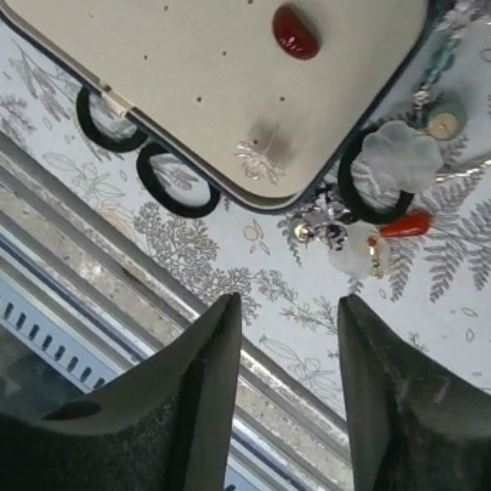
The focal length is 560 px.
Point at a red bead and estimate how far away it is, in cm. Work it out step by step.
Pixel: (294, 30)
Edges: (275, 13), (317, 55)
Size in pixels = √((317 − 275)² + (55 − 13)²) = 59 px
Real size ≈ 1.9 cm
Distance = focal length × real size ÷ size in pixels = 560 × 1.9 ÷ 59 = 18.0 cm
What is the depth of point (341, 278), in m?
0.261
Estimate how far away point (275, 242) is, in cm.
26.5
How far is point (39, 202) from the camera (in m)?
0.310
